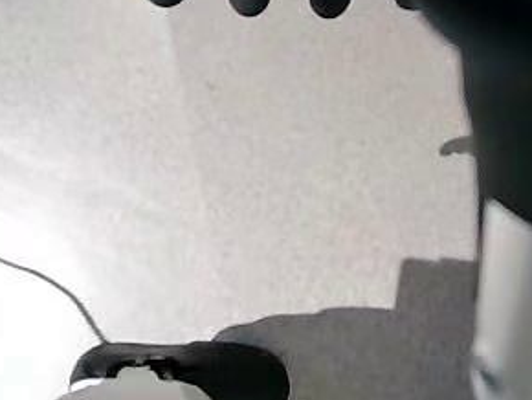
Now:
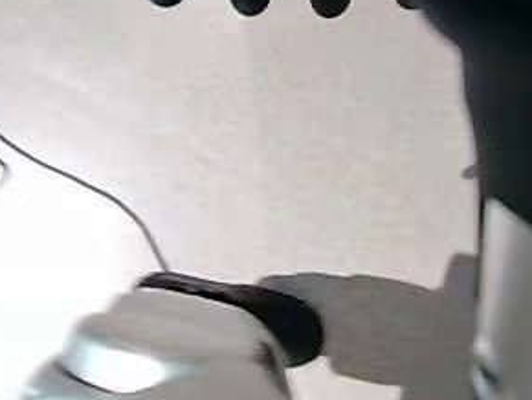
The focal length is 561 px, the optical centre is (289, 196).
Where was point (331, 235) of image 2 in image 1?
[287, 277]
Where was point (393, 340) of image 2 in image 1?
[362, 380]
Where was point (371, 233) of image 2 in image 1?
[329, 271]
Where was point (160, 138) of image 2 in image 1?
[96, 193]
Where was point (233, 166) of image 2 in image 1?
[178, 214]
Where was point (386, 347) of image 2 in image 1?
[355, 389]
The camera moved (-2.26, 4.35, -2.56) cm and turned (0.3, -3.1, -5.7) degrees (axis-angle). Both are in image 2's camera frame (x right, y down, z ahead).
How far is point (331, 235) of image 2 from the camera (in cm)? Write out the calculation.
In image 1: (287, 277)
Lens distortion: small
Corrected for the turn = (287, 277) rotated by (-0.3, 3.1, 5.7) degrees = (309, 281)
Shift in y = 281 - 235 = 46 px
Pixels from centre = 281 - 196 = 85 px
Depth = (focal length * move down - pixels from centre * move ahead) / shift = (561 * 4.35 - 85 * (-2.56)) / 46 = (2440.35 - (-217.6)) / 46 = 2657.95 / 46 = 57.8 cm
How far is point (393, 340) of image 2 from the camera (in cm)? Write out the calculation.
In image 1: (362, 380)
Lens distortion: small
Corrected for the turn = (362, 380) rotated by (-0.3, 3.1, 5.7) degrees = (374, 393)
Shift in y = 393 - 340 = 53 px
Pixels from centre = 393 - 196 = 197 px
Depth = (focal length * move down - pixels from centre * move ahead) / shift = (561 * 4.35 - 197 * (-2.56)) / 53 = (2440.35 - (-504.32)) / 53 = 2944.67 / 53 = 55.6 cm
